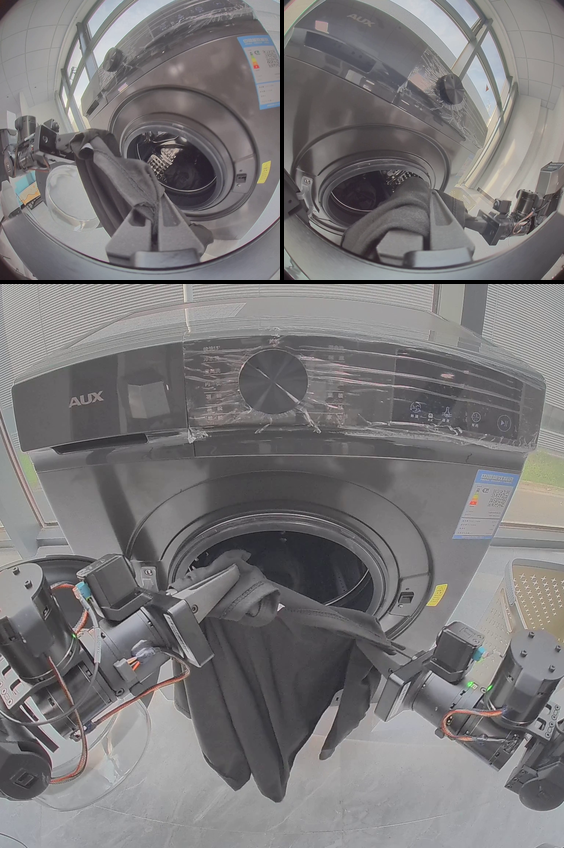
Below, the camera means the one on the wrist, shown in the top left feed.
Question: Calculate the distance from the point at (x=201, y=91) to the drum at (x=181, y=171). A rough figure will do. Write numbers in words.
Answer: Thirty-four centimetres.

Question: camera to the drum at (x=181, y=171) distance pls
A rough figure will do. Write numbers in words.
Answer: Thirty-seven centimetres.

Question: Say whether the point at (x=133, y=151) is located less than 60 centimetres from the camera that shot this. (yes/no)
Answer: Yes.

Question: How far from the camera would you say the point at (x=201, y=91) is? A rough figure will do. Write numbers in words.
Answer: Eleven centimetres.

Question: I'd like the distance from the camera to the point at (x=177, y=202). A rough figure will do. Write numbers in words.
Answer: Twenty-nine centimetres.

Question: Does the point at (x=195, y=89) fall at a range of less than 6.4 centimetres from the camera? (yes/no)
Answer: No.

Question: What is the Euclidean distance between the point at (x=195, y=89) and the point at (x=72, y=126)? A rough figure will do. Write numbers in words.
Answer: Three hundred sixty-seven centimetres.

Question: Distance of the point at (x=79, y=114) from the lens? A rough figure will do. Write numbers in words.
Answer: Two hundred fourteen centimetres.

